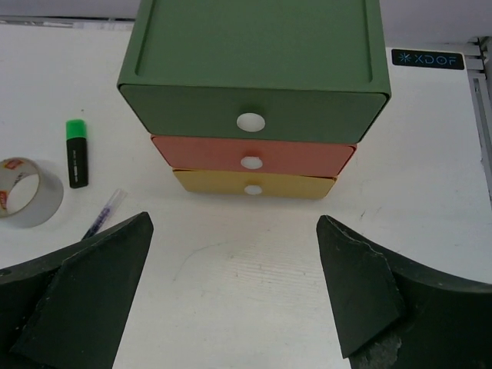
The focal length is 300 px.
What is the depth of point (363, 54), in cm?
20.8
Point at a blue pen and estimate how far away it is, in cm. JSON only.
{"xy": [108, 211], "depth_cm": 40.6}
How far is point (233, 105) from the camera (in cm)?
22.1
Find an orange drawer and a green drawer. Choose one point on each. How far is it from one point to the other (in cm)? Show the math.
Orange drawer: pixel (313, 159), depth ≈ 29.1 cm
Green drawer: pixel (301, 64), depth ≈ 20.6 cm
Offset across the image ≈ 6.3 cm
Depth offset = 29.1 − 20.6 = 8.5 cm
Distance = √(offset across the image² + depth offset²) = √(6.3² + 8.5²) = 10.6 cm
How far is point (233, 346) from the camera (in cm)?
34.3
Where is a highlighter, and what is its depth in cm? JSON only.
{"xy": [75, 127], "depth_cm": 43.7}
